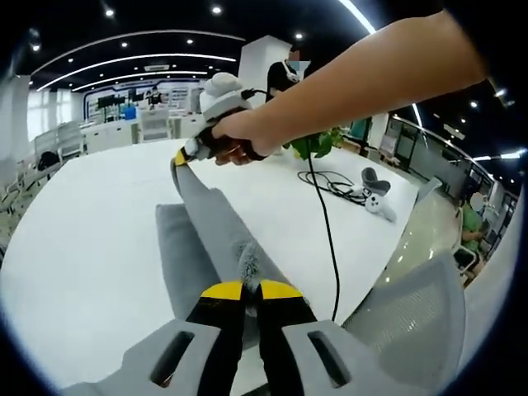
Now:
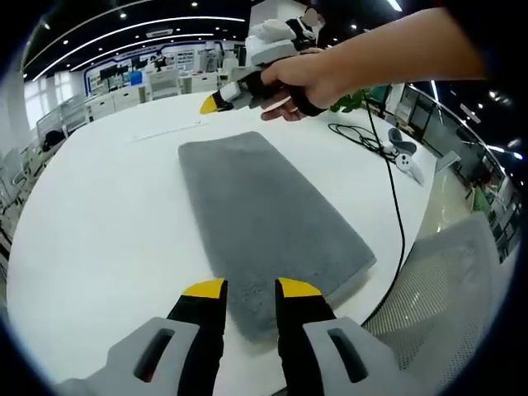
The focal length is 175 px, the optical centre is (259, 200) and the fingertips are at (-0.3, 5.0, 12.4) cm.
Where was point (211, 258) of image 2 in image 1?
[174, 305]
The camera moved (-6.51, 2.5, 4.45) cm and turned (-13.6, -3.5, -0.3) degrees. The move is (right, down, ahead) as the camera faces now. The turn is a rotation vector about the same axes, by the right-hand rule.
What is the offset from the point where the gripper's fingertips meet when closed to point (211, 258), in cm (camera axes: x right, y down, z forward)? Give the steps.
Same point in image 1: (174, 305)
Lens distortion: too large to triangulate
Estimated depth ~ 18.6 cm
Right of the camera ~ -5.4 cm
Down from the camera ~ 6.6 cm
From the fingertips = (right, down, depth) - fingertips = (-5.4, 6.6, 18.6) - (-0.3, 5.0, 12.4) = (-5.1, 1.6, 6.2) cm
Would the fingertips close on that exact spot? no
